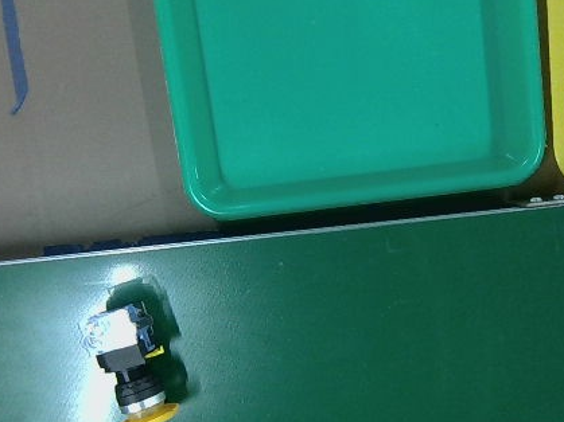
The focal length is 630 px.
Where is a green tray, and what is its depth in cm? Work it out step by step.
Location: (334, 83)
Opposite edges: (168, 92), (539, 69)
Span in the image = √((539 - 168)² + (92 - 69)²) = 372 px
Actual span ≈ 25.2 cm
Depth = focal length × actual span / span in the image = 630 × 25.2 / 372 = 42.7 cm
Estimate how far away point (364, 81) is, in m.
0.447
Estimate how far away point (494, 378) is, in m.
0.414
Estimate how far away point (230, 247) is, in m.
0.401
